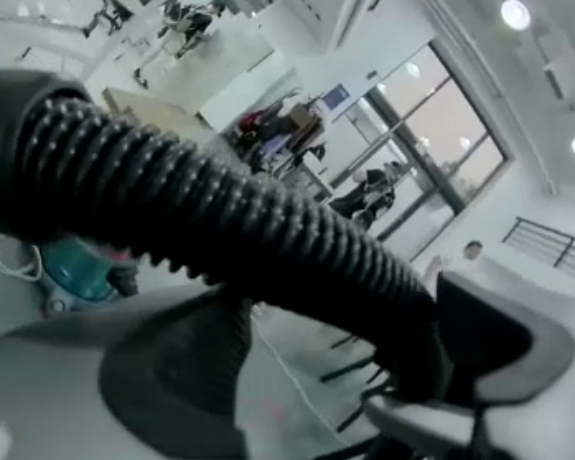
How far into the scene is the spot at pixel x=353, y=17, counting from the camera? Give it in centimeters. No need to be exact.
roughly 251 cm
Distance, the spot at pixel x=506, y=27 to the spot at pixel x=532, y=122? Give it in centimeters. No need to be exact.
roughly 224 cm
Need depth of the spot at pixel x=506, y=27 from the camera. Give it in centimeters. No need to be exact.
roughly 233 cm
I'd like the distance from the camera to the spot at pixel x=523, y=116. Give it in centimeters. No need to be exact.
roughly 344 cm
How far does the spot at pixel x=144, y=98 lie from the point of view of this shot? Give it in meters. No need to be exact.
roughly 2.55 m
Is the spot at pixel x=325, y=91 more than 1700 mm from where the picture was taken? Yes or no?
yes
